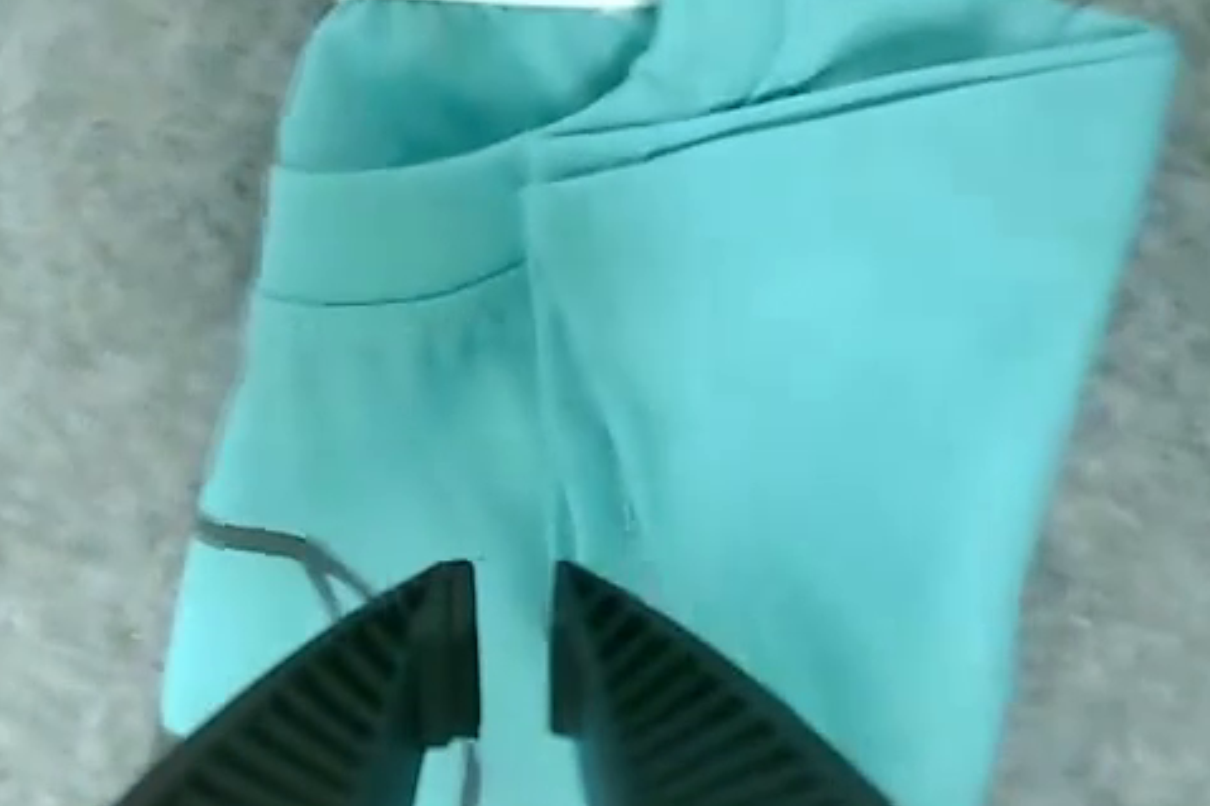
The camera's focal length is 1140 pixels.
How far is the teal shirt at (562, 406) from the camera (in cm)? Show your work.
Real size ≈ 12.2 cm
Endpoints: (248, 323), (1037, 533)
Size in pixels = sqrt((1037 - 248)^2 + (533 - 323)^2) = 816 px
Distance = focal length * real size / size in pixels = 1140 * 12.2 / 816 = 17.0 cm
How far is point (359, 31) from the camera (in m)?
0.169
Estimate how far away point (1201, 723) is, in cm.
17.6
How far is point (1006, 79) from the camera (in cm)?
14.8
